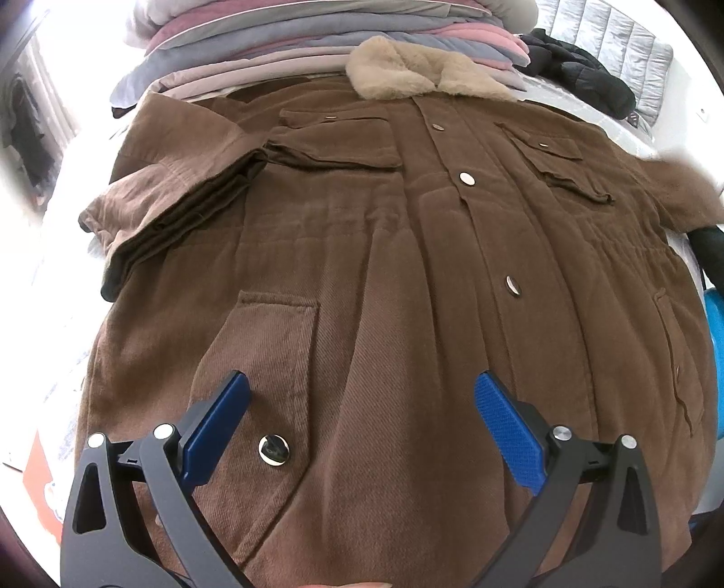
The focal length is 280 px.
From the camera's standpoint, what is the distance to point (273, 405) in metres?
0.118

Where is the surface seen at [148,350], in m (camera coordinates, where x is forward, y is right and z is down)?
(0.127, -0.124, 0.031)

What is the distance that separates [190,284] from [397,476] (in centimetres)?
15.6

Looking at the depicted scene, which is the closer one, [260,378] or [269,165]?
[260,378]

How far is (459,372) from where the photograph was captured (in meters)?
0.131

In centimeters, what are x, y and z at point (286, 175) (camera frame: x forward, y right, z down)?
(21.0, -6.1, -10.0)

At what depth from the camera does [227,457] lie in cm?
10.4

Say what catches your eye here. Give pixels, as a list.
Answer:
- bed (59, 281)

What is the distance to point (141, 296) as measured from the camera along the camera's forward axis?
0.141 m

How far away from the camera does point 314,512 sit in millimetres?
93

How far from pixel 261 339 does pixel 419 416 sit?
3.38 inches

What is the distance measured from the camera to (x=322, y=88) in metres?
0.325

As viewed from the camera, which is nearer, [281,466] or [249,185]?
[281,466]

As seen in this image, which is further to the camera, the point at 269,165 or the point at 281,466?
the point at 269,165

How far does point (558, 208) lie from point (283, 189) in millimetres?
242

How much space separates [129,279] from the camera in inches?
5.54

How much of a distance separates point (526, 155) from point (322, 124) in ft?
0.754

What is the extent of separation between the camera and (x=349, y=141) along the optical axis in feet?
0.780
